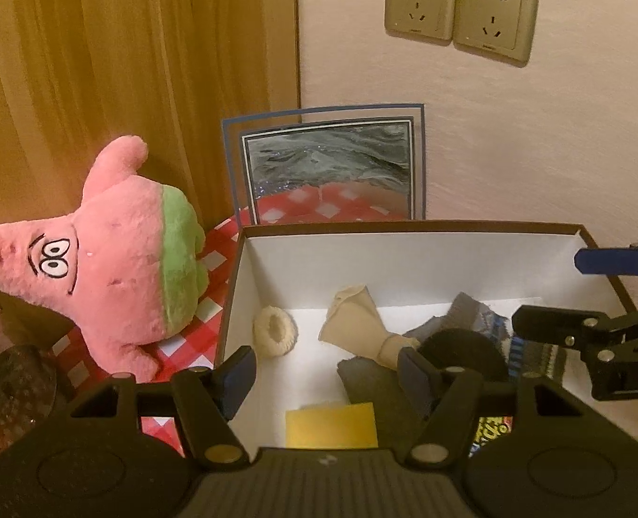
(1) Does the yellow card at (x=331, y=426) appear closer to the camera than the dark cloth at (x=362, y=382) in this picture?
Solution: yes
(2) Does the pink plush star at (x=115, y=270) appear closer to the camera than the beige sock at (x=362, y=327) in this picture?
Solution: yes
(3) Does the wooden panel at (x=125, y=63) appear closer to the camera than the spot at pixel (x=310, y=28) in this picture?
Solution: yes
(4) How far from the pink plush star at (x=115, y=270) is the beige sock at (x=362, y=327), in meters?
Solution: 0.222 m
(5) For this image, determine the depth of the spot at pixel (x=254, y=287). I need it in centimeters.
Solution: 32.4 cm
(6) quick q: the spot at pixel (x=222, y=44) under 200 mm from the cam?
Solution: no
